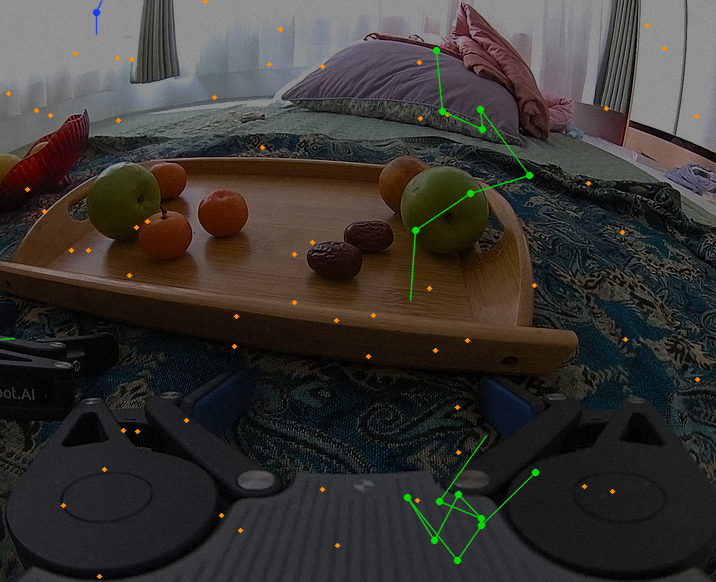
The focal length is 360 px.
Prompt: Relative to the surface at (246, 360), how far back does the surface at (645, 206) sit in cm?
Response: 20.8

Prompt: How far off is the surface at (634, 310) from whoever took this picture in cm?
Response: 19.2

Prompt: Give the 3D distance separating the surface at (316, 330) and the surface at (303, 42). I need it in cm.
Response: 165.5

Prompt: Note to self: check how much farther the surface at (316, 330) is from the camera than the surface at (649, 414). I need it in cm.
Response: 8.3

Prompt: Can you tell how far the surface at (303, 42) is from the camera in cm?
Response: 135.1

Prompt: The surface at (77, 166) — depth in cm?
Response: 47.4

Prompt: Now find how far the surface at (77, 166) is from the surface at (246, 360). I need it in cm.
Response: 59.5

